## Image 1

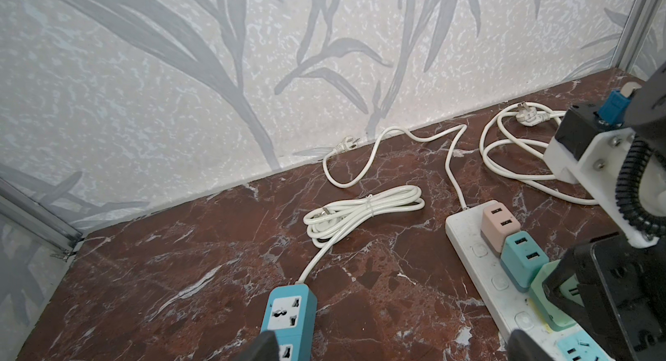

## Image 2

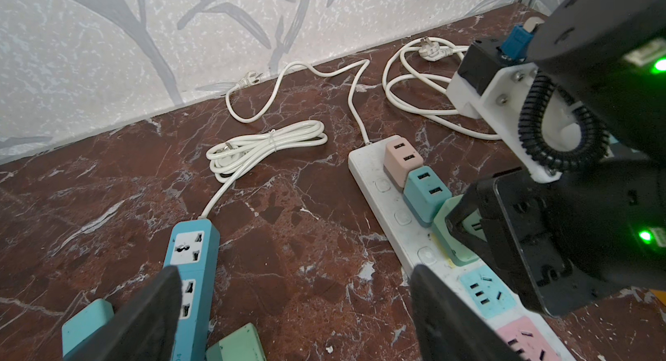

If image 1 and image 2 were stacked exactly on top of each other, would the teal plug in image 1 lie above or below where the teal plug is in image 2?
below
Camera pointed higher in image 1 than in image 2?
yes
